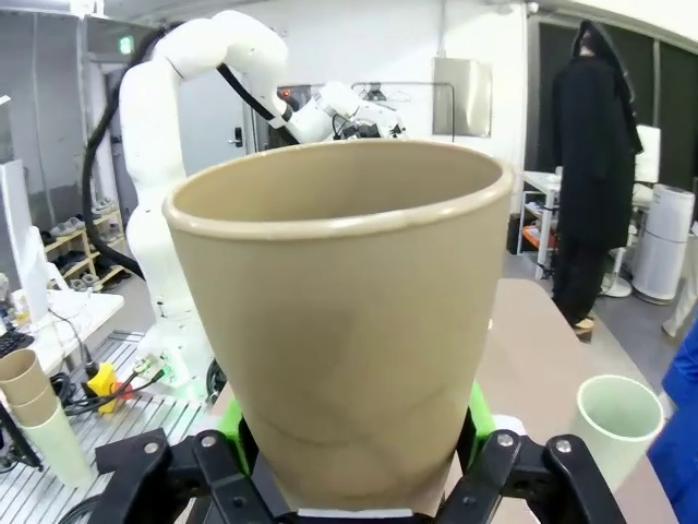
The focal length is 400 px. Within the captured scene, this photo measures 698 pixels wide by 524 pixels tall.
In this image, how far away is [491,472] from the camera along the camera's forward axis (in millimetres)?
84

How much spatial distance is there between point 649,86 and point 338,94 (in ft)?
14.239

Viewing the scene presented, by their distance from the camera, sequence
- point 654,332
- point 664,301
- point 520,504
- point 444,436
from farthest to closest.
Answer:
point 664,301
point 654,332
point 520,504
point 444,436

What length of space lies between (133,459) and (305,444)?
1.91 inches

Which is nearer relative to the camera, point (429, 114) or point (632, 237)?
point (632, 237)

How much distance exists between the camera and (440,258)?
63 mm

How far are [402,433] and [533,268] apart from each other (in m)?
3.205

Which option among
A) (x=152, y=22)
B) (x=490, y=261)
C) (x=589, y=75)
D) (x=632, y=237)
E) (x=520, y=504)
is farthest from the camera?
(x=152, y=22)

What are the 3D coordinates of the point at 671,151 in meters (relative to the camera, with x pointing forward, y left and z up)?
(3.313, -3.672, 1.417)

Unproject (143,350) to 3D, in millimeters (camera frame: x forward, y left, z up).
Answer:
(755, 446, -163)

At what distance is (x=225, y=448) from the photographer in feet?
0.309

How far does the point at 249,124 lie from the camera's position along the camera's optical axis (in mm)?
3705

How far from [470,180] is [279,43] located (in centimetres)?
78.7

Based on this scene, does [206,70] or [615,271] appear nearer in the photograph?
[206,70]

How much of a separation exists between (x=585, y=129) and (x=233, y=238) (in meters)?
2.136

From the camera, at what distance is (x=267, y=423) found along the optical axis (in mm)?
86

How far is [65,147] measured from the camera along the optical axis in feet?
8.424

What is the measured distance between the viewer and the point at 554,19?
304.3 cm

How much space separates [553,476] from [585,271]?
2221 mm

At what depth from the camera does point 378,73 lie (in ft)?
11.621

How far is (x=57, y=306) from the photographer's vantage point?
3.017ft

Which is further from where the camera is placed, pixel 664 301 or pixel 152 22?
pixel 152 22

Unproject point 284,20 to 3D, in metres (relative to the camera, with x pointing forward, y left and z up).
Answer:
(3.411, 0.690, 2.589)
